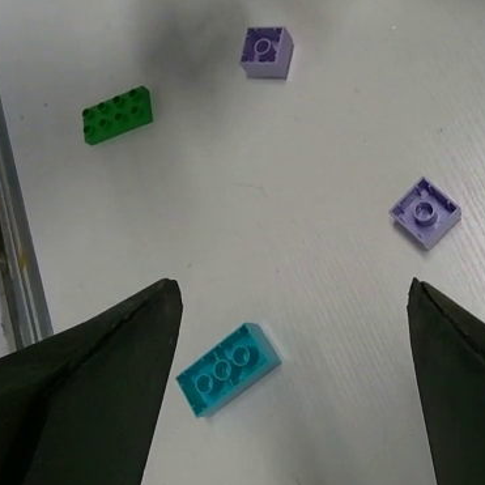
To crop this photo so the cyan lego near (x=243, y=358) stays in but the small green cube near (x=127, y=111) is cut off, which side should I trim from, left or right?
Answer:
left
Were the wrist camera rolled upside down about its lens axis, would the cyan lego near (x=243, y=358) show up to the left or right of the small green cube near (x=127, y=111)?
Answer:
left
